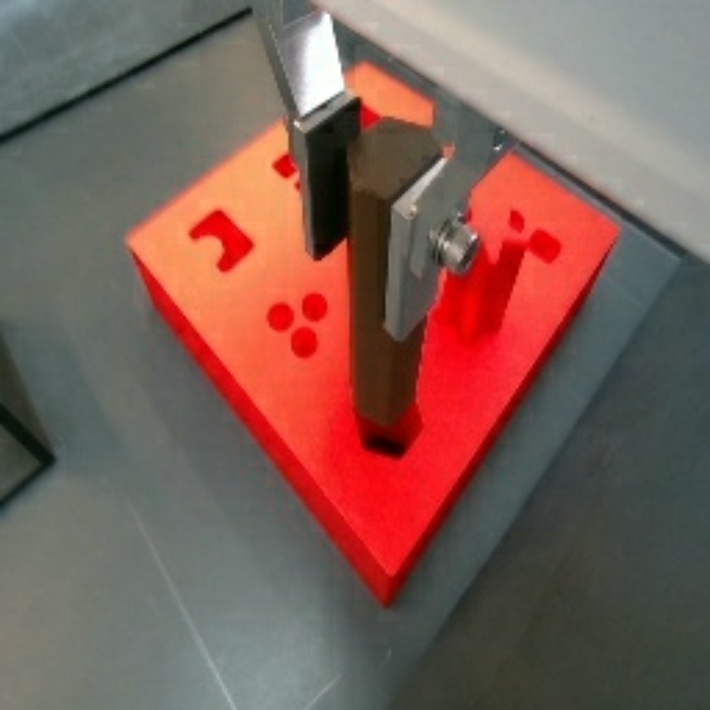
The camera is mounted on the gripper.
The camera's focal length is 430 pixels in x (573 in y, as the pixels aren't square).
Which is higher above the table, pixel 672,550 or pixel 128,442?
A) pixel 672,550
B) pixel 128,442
A
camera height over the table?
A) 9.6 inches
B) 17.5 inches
A
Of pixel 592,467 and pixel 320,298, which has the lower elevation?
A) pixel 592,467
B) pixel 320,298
A
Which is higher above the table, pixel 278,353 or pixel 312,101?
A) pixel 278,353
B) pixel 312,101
B
